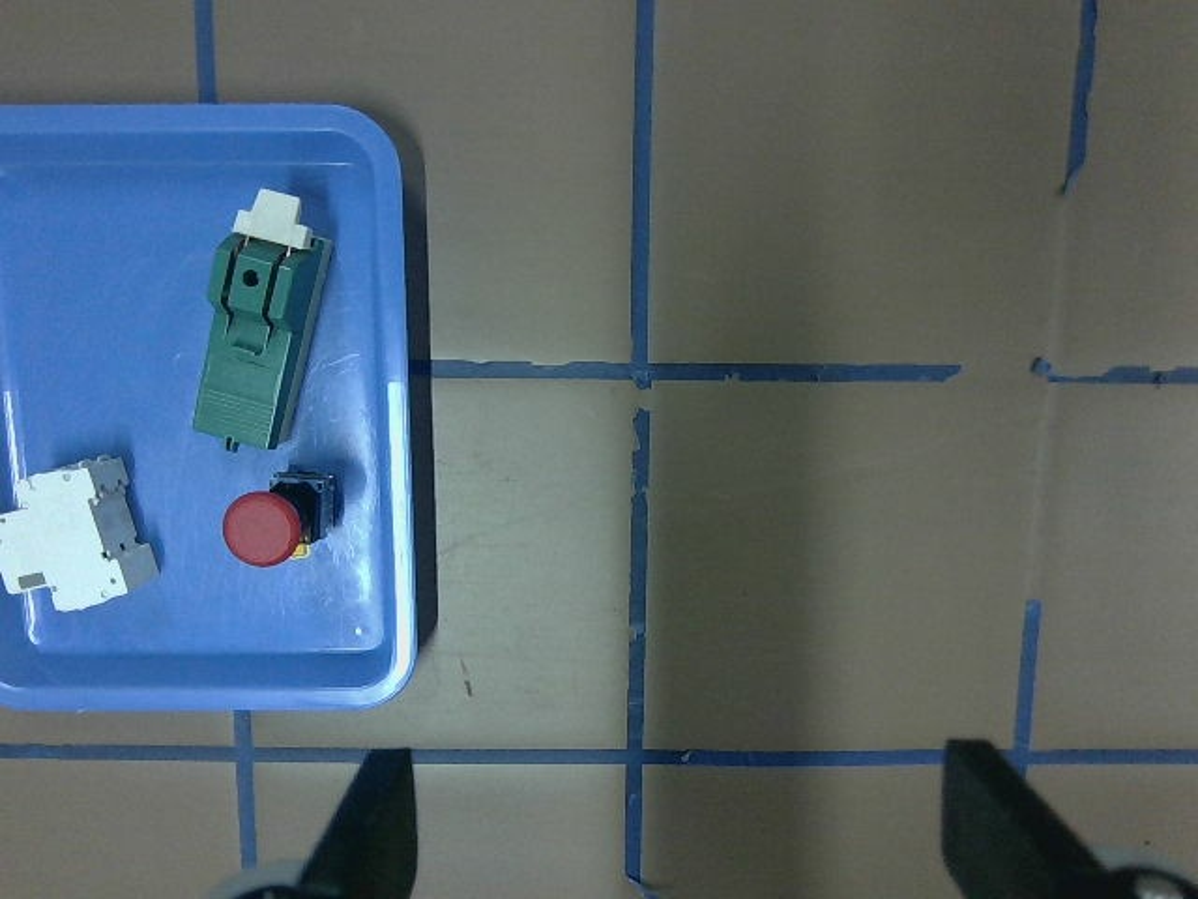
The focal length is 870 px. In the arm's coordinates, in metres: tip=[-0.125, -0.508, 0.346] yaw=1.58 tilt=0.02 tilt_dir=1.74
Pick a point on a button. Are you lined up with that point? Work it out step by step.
Button: at (264, 532)
Spot straight below the gripper: (620, 484)
Gap right in the image ≈ -0.179 m
Gap up in the image ≈ -0.007 m
Image right, in the arm's axes = (cos(yaw), sin(yaw)) = (cos(1.58), sin(1.58)) = (-0.009, 1.000)
Image up, in the arm's axes = (-sin(yaw), cos(yaw)) = (-1.000, -0.009)
Move = gap right · image right + gap up · image up = -0.179 · (-0.009, 1.000) + (-0.007) · (-1.000, -0.009) = (0.009, -0.179) m
Goal = tip + move = (-0.125, -0.508) + (0.009, -0.179) = (-0.116, -0.687) m
Distance to move = √(0.009² + (-0.179)²) = 0.179 m
Lined up (within 0.02 m)? 0.179 ≥ 0.02, so no
